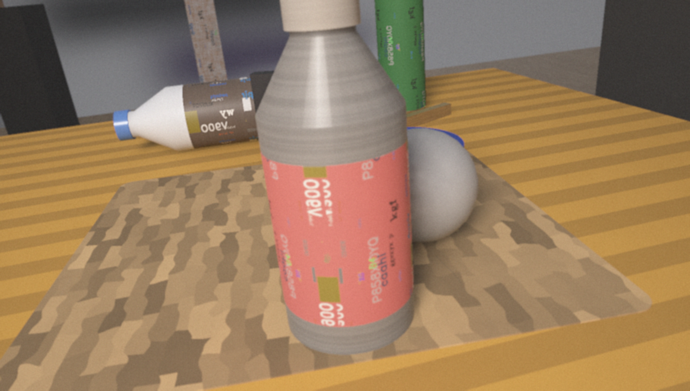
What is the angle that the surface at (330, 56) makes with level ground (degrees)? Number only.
58
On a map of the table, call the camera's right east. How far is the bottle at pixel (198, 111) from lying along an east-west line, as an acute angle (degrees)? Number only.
11
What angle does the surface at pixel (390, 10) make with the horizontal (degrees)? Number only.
90
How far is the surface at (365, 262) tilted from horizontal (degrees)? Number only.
90
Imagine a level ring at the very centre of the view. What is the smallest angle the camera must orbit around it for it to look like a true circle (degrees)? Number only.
67
